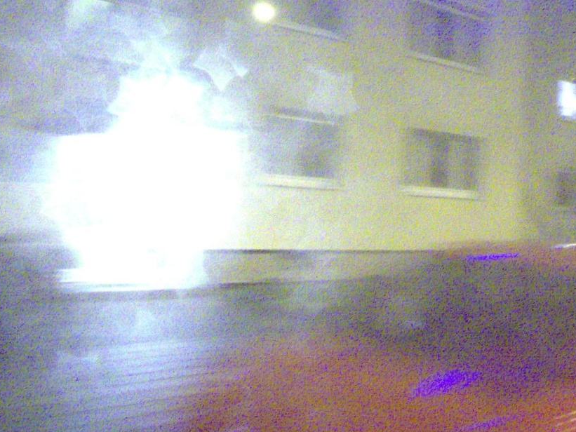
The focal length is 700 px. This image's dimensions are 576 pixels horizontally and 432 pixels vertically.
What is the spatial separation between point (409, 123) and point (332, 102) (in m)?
2.07

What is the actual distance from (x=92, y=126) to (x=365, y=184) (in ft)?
18.6

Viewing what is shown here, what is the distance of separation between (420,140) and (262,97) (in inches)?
166

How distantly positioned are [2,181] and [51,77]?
5.34ft

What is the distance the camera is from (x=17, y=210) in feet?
33.2

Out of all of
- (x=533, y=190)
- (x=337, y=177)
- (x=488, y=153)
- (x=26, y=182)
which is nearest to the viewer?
(x=26, y=182)

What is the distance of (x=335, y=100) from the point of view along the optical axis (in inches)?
529

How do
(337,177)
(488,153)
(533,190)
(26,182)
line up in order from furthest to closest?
(533,190), (488,153), (337,177), (26,182)

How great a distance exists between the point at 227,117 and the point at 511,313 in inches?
344

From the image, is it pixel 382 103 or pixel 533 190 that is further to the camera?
pixel 533 190

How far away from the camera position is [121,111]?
32.5 ft

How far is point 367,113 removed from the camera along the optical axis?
13.9 m

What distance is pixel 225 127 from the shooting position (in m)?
10.9

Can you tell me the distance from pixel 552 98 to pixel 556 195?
2.91 m

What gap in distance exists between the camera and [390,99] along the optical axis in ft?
46.6

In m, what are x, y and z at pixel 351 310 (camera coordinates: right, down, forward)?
(0.33, 0.48, 3.63)

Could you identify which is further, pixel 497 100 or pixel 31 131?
pixel 497 100

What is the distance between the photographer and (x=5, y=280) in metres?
8.70

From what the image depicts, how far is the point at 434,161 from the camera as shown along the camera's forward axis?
620 inches

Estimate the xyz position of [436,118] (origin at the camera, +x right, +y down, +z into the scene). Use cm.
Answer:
(323, -202, 1505)

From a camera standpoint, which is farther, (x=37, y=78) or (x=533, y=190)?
(x=533, y=190)

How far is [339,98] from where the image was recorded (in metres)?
13.5

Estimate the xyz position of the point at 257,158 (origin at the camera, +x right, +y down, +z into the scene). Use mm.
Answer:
(-522, -970, 12452)
